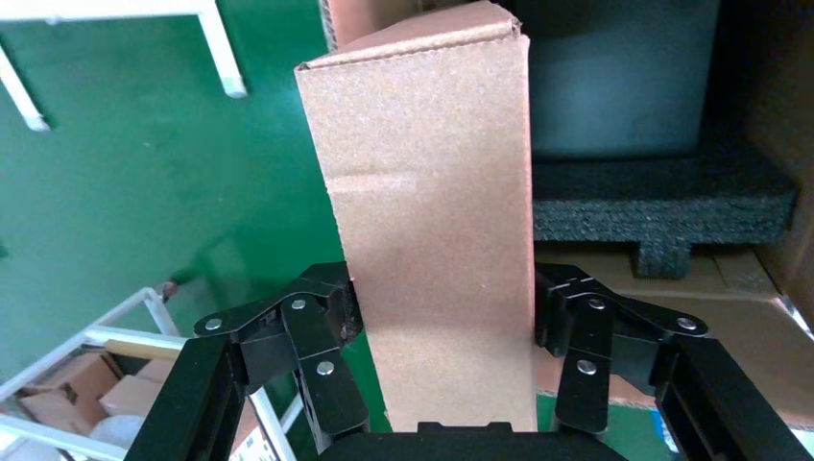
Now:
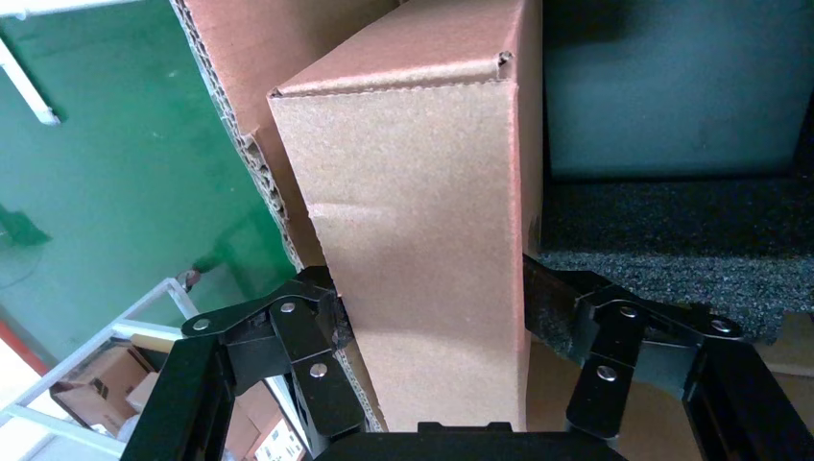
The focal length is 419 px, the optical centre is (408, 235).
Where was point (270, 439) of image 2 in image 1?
[244, 446]
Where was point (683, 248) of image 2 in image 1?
[620, 196]
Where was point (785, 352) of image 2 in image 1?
[695, 283]
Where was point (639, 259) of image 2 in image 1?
[588, 205]
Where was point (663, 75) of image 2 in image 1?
[606, 78]
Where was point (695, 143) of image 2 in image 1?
[630, 131]
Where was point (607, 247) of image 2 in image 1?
[565, 198]
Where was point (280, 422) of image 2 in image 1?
[255, 429]
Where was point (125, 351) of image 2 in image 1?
[97, 357]
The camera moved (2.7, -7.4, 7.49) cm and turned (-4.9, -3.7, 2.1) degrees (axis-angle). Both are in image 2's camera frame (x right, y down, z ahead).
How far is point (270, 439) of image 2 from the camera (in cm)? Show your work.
In image 1: (244, 446)
Lens distortion: small
With the camera's turn undone = (244, 446) rotated by (4.9, 3.7, -2.1) degrees = (287, 404)
Shift in y = 404 - 439 = -35 px
Pixels from centre = 404 - 235 = 169 px
Depth = (focal length * move down - pixels from centre * move ahead) / shift = (419 * (-7.4) - 169 * 7.49) / (-35) = (-3100.6 - 1265.81) / (-35) = -4366.41 / (-35) = 124.8 cm
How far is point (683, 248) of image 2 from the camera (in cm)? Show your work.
In image 1: (620, 196)
Lens distortion: small
With the camera's turn undone = (620, 196) rotated by (4.9, 3.7, -2.1) degrees = (656, 149)
Shift in y = 149 - 248 = -99 px
Pixels from centre = 149 - 235 = -86 px
Depth = (focal length * move down - pixels from centre * move ahead) / shift = (419 * (-7.4) - (-86) * 7.49) / (-99) = (-3100.6 - (-644.14)) / (-99) = -2456.46 / (-99) = 24.8 cm
